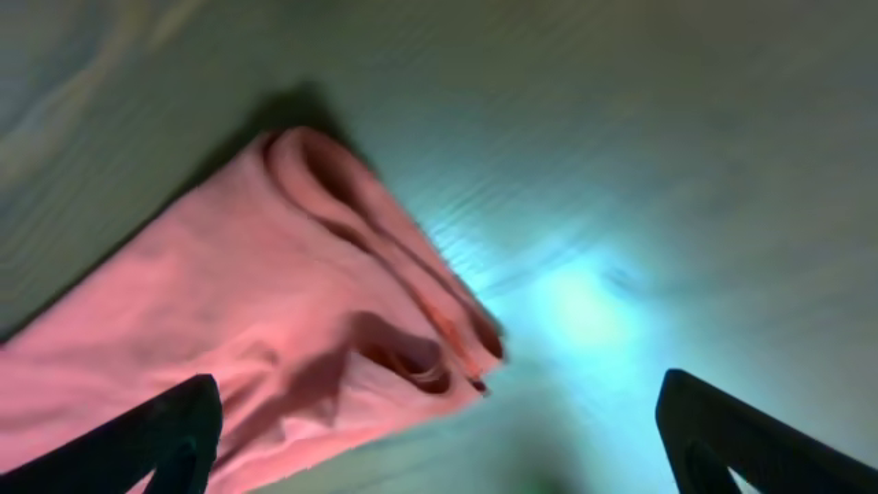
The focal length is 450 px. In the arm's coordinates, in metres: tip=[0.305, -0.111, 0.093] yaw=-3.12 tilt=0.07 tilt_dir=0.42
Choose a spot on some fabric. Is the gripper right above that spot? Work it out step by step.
Fabric: at (284, 290)
Going straight down, the gripper lands at: (452, 217)
Error right in the picture ≈ -0.080 m
Error up in the picture ≈ -0.041 m
Picture right, in the arm's axes = (cos(yaw), sin(yaw)) = (cos(-3.12), sin(-3.12)) = (-1.000, -0.022)
Picture up, in the arm's axes = (-sin(yaw), cos(yaw)) = (0.022, -1.000)
Move = error right * picture right + error up * picture up = -0.080 * (-1.000, -0.022) + (-0.041) * (0.022, -1.000) = (0.079, 0.043) m
New position = tip + move = (0.305, -0.111) + (0.079, 0.043) = (0.384, -0.068) m
Distance to move = sqrt(0.079^2 + 0.043^2) = 0.090 m
Lined up (within 0.02 m)? 0.090 >= 0.02, so no
